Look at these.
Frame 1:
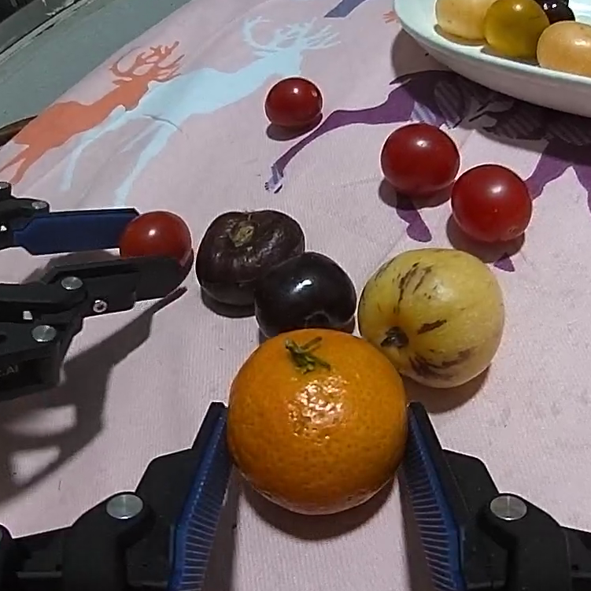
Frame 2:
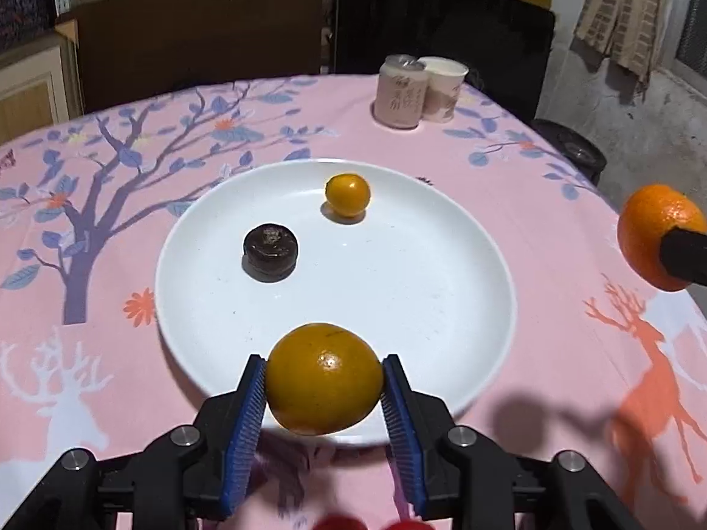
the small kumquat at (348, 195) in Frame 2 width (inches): 1.5
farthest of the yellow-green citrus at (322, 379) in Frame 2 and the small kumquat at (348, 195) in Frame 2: small kumquat
